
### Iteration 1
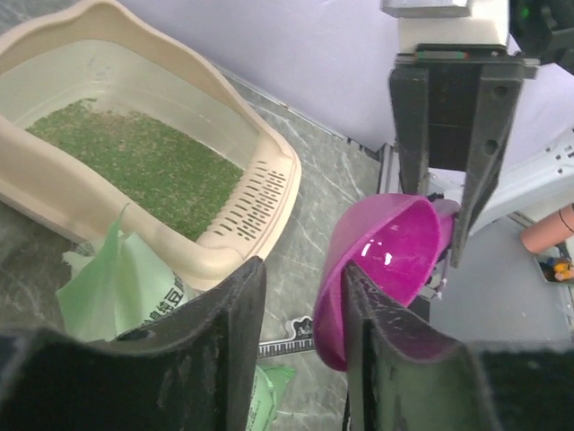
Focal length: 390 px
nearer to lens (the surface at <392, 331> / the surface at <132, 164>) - the surface at <392, 331>
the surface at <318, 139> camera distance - 0.752 m
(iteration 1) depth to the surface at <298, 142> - 0.724 m

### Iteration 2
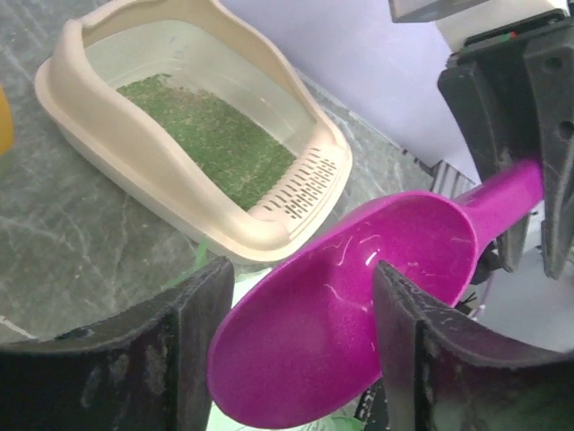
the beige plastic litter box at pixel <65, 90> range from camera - 0.411 m
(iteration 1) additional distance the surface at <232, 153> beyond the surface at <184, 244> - 0.215 m

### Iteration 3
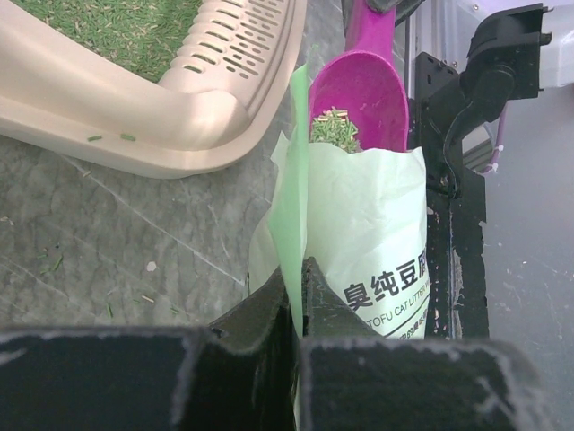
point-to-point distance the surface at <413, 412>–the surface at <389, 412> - 0.002 m
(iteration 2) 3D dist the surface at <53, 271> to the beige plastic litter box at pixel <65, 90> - 0.189 m

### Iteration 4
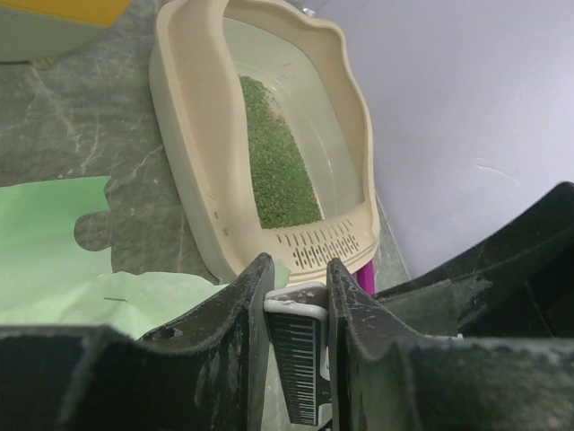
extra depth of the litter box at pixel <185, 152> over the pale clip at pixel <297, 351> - 0.259 m
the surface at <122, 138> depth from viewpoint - 0.441 m
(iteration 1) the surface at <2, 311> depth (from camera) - 0.408 m
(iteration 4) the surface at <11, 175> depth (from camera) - 0.359 m
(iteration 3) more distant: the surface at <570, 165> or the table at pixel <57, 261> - the surface at <570, 165>
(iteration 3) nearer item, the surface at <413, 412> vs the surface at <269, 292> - the surface at <413, 412>
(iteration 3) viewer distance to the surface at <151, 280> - 0.288 m
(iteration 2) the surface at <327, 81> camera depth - 0.803 m
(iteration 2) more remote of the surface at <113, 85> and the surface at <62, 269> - the surface at <113, 85>
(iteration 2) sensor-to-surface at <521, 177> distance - 0.190 m
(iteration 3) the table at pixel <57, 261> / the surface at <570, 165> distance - 0.697 m
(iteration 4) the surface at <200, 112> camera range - 0.391 m
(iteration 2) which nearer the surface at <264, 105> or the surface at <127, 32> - the surface at <127, 32>
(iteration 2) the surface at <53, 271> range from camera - 0.429 m
